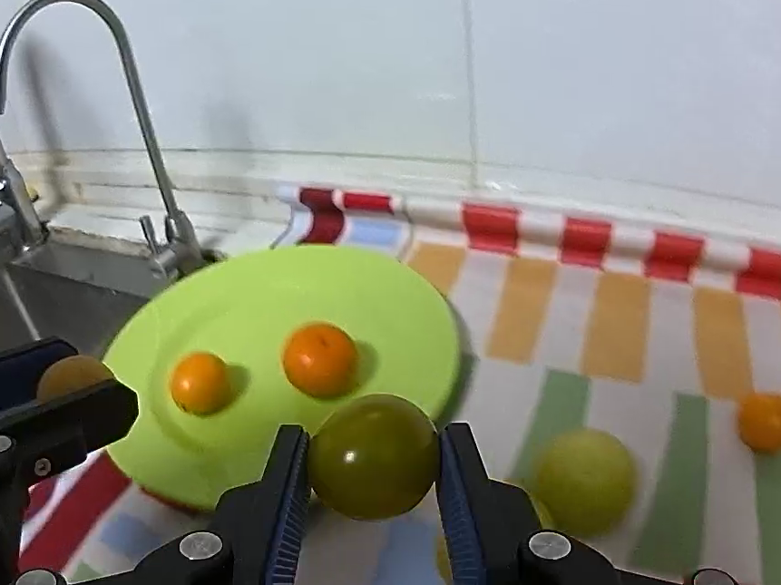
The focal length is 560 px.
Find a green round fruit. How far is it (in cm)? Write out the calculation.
Pixel: (376, 453)
Endpoints: (308, 457), (438, 457)
Span in pixels = 438 − 308 = 130 px
Real span ≈ 2.7 cm
Depth = focal length × real span / span in pixels = 560 × 2.7 / 130 = 11.6 cm
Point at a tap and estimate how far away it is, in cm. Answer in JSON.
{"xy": [175, 257], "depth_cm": 42.5}
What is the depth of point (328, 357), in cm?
28.9
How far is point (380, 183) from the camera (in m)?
0.431
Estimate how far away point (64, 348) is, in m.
0.166
